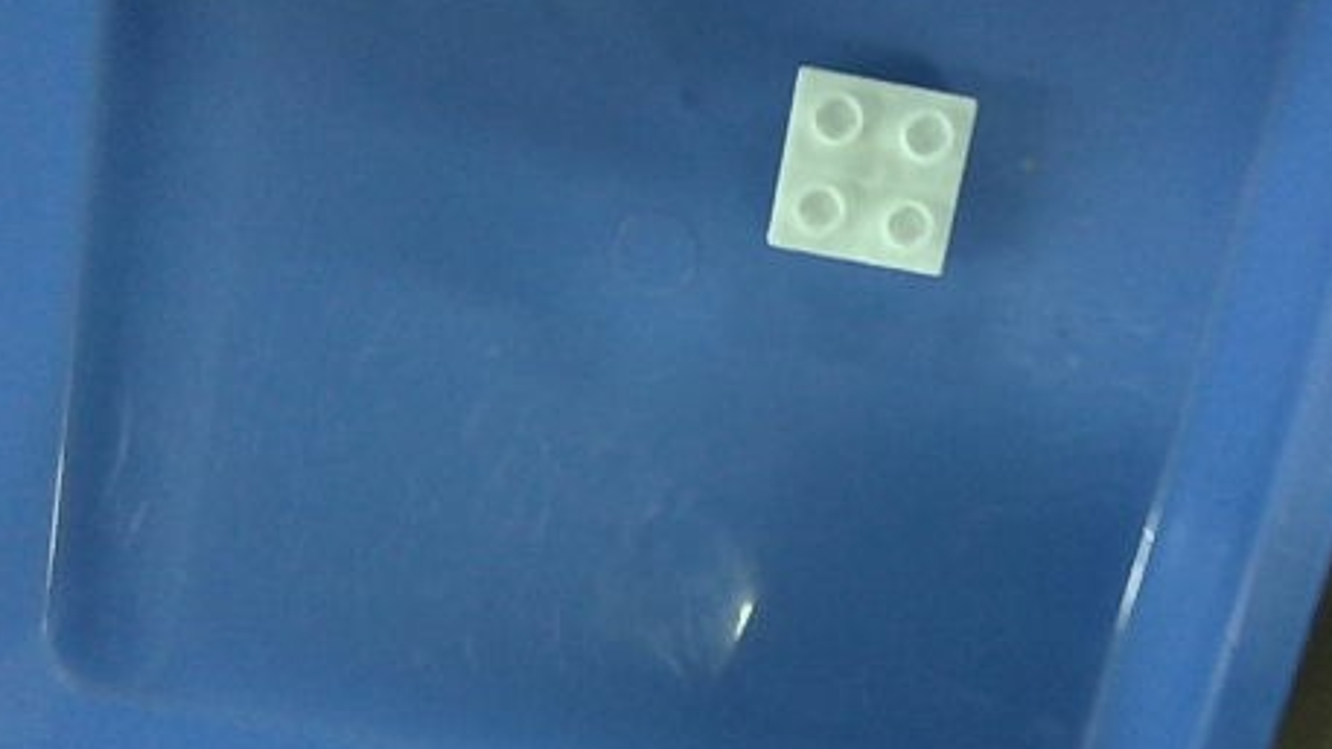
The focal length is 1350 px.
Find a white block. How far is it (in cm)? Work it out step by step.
Pixel: (872, 155)
Edges: (854, 259), (888, 82)
Apparent size = sqrt((888 - 854)^2 + (259 - 82)^2) = 180 px
Physical size: about 3.2 cm
Depth = focal length * physical size / apparent size = 1350 * 3.2 / 180 = 24.0 cm
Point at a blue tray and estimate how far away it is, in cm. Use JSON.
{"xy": [389, 505], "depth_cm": 27.8}
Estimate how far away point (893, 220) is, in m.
0.248
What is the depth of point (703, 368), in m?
0.273
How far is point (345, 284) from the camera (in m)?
0.268
